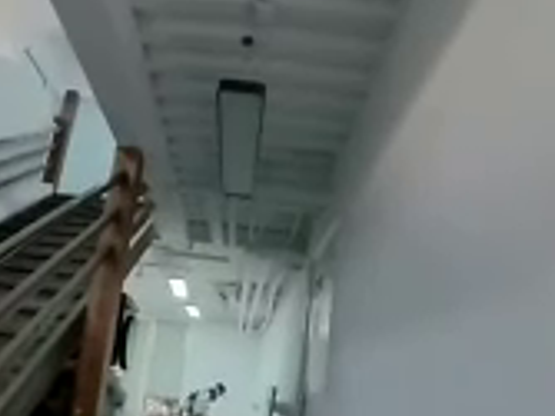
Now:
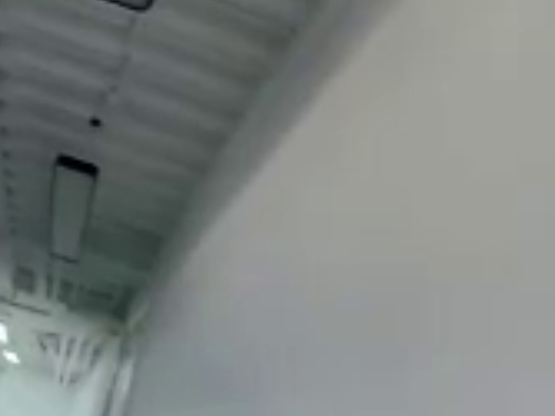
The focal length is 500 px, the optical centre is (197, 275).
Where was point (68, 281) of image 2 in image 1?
[242, 223]
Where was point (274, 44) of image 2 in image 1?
out of view
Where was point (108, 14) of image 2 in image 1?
out of view
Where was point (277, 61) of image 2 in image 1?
out of view
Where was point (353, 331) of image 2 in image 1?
out of view
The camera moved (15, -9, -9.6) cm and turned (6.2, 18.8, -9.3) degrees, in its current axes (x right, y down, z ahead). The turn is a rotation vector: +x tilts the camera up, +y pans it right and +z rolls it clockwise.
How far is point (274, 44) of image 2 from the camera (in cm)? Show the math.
Same point in image 1: out of view, so can't triangulate
Estimated depth: about 170.9 cm
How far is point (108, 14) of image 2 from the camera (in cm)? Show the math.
Same point in image 1: out of view, so can't triangulate
Estimated depth: about 172.7 cm
